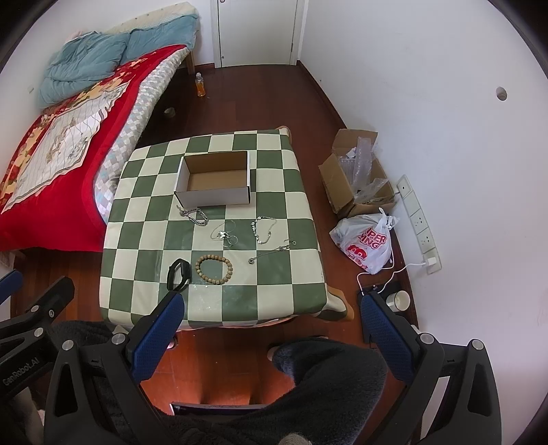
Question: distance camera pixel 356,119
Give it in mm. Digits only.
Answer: 1098

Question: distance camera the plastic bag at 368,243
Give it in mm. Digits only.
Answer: 780

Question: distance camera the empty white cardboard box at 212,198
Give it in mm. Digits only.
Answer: 483

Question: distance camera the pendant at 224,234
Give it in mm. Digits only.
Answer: 481

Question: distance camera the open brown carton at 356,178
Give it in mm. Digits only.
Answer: 996

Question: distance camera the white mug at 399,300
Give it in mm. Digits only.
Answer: 750

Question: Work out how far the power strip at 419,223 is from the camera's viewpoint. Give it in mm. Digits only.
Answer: 732

